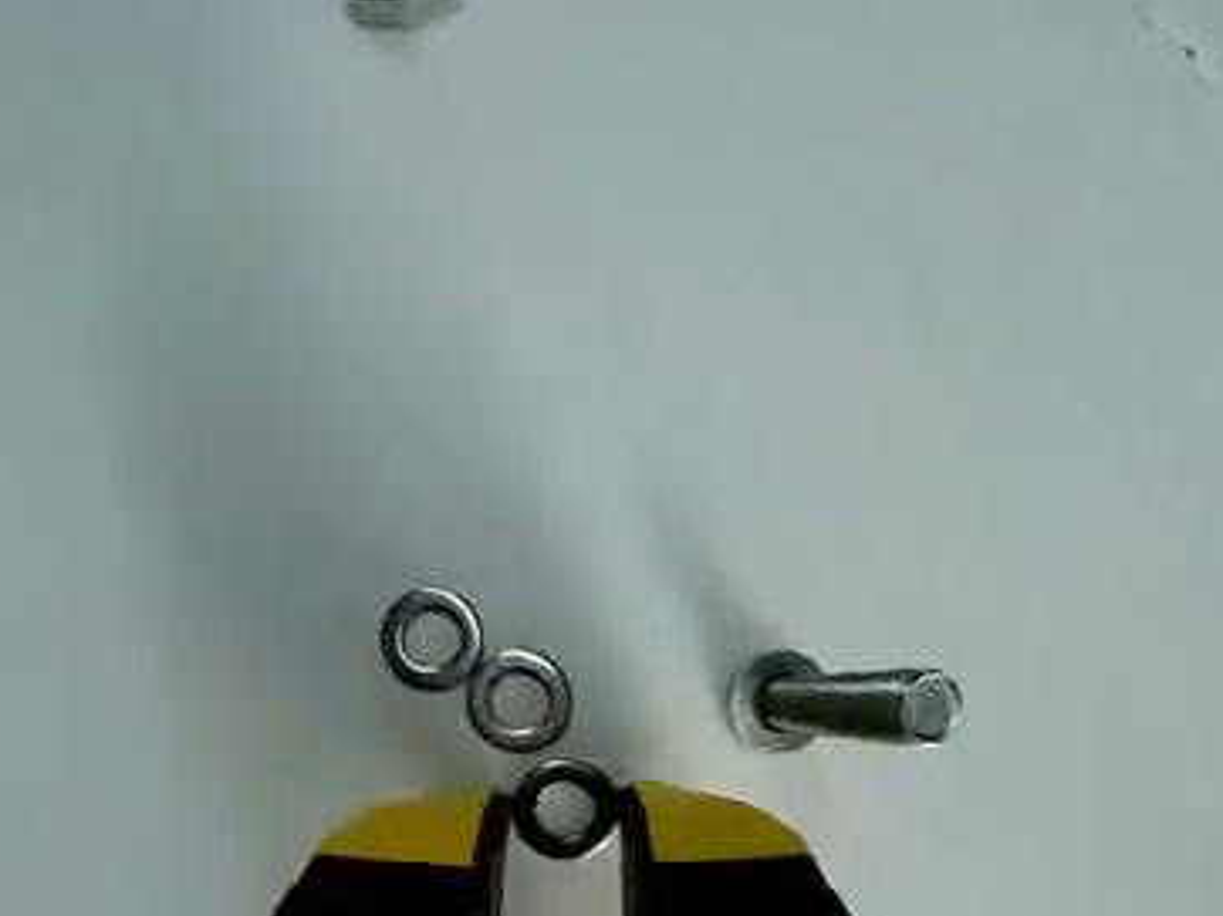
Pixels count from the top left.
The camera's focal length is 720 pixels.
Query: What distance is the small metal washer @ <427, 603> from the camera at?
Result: Roughly 5.3 in.
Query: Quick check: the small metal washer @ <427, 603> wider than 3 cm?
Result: No
